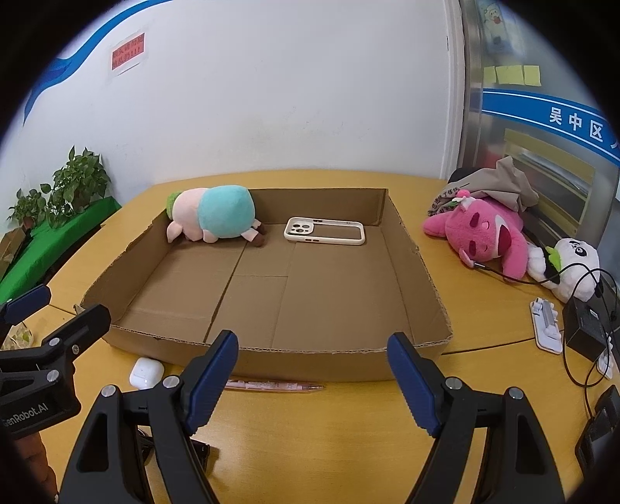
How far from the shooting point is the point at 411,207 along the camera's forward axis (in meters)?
0.580

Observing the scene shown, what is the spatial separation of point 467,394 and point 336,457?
0.546 ft

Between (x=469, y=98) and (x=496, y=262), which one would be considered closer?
(x=496, y=262)

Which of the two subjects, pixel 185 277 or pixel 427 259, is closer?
pixel 185 277

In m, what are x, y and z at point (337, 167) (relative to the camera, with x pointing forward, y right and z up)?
(0.868, 0.099, 0.395)

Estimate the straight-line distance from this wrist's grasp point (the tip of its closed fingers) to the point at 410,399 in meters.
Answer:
0.066

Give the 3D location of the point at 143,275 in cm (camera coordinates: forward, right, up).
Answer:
(34.1, -29.3, -1.1)

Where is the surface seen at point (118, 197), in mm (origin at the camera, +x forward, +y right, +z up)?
(936, -1056, 387)

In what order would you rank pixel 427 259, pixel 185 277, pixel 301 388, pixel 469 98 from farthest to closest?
pixel 469 98
pixel 427 259
pixel 185 277
pixel 301 388

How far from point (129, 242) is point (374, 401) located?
2.058ft

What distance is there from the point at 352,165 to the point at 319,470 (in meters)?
0.924

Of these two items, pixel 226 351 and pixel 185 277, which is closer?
pixel 226 351

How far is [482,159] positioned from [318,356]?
101.8 cm

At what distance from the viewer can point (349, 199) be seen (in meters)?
0.445

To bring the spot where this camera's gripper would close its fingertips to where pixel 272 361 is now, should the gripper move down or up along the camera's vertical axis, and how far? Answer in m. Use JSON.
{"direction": "down", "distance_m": 0.041}

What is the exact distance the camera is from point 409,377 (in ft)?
0.272

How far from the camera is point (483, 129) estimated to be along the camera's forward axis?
64.3cm

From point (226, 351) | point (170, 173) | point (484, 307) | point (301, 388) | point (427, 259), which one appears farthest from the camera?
point (170, 173)

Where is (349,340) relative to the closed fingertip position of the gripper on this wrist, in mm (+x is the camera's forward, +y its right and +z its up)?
(135, 42, -47)

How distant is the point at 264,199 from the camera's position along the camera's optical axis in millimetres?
452

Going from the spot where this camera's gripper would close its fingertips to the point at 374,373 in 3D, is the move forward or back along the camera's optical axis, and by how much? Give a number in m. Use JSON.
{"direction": "forward", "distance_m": 0.076}

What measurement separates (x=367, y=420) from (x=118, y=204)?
57.33 inches

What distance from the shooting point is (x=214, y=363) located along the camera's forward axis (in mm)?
81

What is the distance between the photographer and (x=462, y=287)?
33.3cm

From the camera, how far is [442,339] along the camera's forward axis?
7.48 inches

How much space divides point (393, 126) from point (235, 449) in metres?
0.987

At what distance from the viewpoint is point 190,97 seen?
0.676m
